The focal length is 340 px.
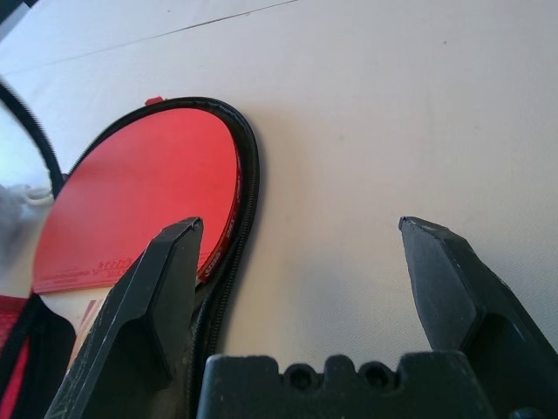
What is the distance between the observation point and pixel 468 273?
83 mm

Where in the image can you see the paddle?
[143, 209]

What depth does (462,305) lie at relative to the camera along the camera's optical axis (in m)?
0.080

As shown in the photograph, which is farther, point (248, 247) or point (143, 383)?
point (248, 247)

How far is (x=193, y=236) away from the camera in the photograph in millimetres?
111

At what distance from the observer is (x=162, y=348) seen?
0.265 ft

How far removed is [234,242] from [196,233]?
7.9cm

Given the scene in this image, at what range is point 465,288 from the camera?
0.261ft

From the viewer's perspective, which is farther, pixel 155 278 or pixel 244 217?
pixel 244 217

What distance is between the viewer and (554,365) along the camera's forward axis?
0.203ft

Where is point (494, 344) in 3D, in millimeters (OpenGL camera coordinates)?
(49, -30, -75)

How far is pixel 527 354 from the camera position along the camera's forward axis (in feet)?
0.217

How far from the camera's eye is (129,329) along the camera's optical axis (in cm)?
7.3

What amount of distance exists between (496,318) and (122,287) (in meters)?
0.085

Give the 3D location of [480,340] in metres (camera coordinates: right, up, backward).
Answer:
(0.047, -0.030, -0.077)

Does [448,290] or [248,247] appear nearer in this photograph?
[448,290]

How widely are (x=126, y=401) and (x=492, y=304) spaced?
81 mm

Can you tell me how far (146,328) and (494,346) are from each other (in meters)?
0.077
